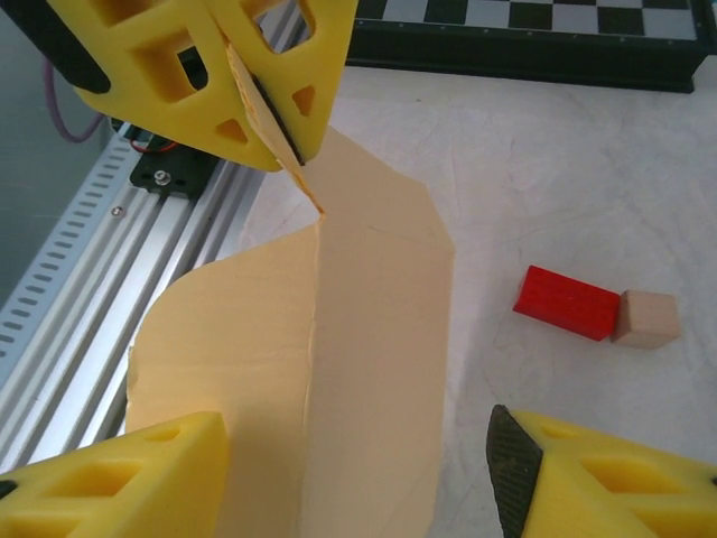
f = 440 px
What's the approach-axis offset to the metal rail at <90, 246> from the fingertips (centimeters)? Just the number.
28.0
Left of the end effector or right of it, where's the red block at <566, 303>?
right
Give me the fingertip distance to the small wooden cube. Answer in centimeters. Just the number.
27.3
